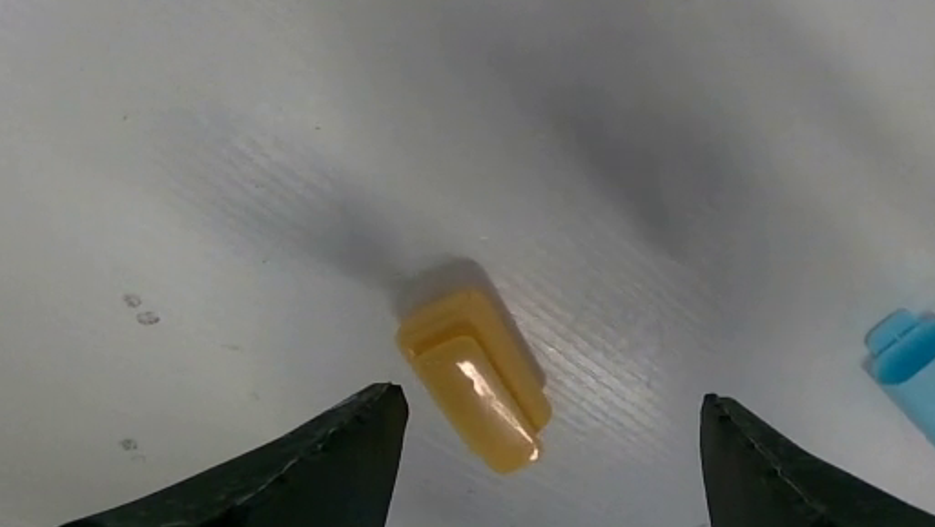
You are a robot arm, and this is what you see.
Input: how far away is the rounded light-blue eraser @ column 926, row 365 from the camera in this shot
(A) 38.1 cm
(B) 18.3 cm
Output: (B) 18.3 cm
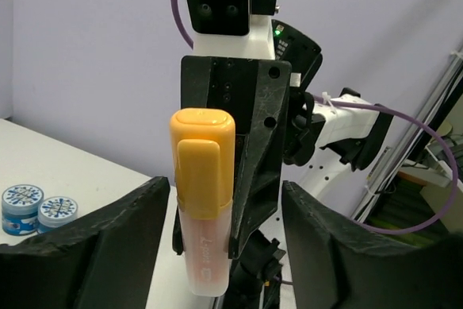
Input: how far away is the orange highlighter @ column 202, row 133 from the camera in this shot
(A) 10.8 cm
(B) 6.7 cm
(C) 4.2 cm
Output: (A) 10.8 cm
